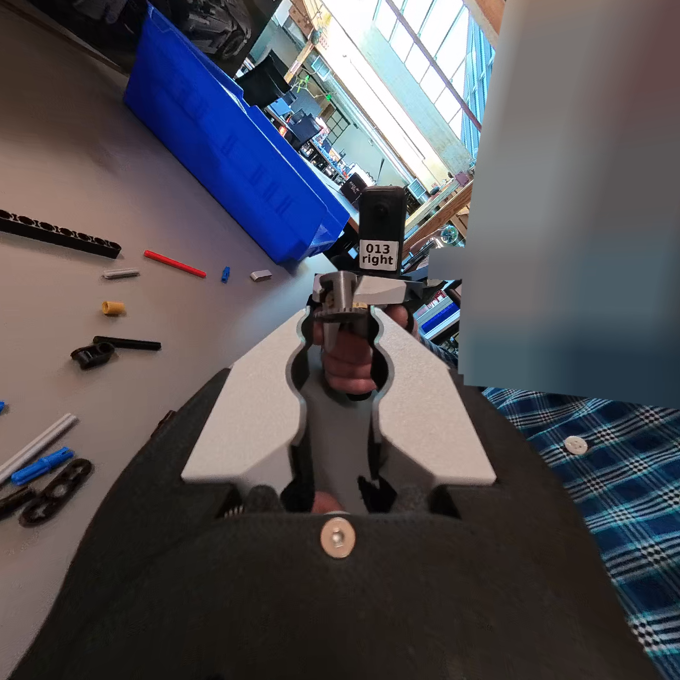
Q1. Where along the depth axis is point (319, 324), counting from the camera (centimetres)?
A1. Maybe 23.3 cm.

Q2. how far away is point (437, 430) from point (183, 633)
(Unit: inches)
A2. That's roughly 2.4 in.

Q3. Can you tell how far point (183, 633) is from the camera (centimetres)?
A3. It's about 4.0 cm away.

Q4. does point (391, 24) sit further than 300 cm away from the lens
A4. yes

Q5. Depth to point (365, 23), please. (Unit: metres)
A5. That's 4.810 m.

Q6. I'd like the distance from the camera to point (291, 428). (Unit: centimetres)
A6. Roughly 7.3 cm from the viewpoint.

